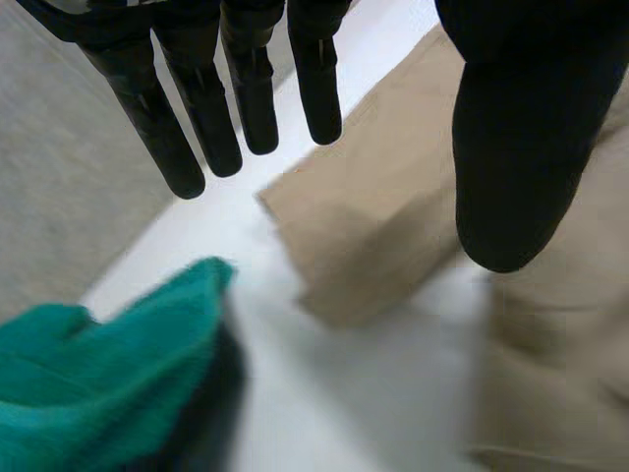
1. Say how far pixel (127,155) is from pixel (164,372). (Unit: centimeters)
50.2 cm
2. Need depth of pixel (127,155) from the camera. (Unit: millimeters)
It's roughly 600 mm from the lens.
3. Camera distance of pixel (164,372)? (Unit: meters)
It's about 0.193 m away.
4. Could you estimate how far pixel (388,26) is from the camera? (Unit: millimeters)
Somewhere near 557 mm.
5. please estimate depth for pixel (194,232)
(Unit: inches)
19.5 in or so.
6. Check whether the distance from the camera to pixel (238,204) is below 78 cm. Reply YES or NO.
YES
